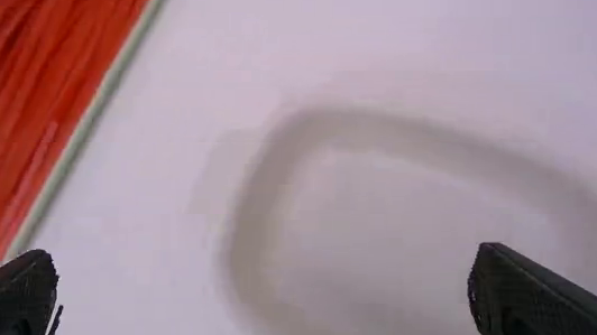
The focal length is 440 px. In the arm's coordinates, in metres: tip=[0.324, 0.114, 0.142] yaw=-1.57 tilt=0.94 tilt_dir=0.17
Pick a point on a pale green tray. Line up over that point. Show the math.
Pale green tray: at (99, 103)
Where the gripper would land: (336, 307)
Gap right in the picture ≈ -0.168 m
Gap up in the picture ≈ 0.146 m
Picture right, in the arm's axes = (cos(yaw), sin(yaw)) = (cos(-1.57), sin(-1.57)) = (0.001, -1.000)
Picture up, in the arm's axes = (-sin(yaw), cos(yaw)) = (1.000, 0.001)
Move = gap right × picture right + gap up × picture up = -0.168 × (0.001, -1.000) + 0.146 × (1.000, 0.001) = (0.146, 0.168) m
New position = tip + move = (0.324, 0.114) + (0.146, 0.168) = (0.470, 0.282) m
Length of the move = √(0.146² + 0.168²) = 0.223 m
Lined up to begin with (within 0.02 m)? 0.223 ≥ 0.02, so no
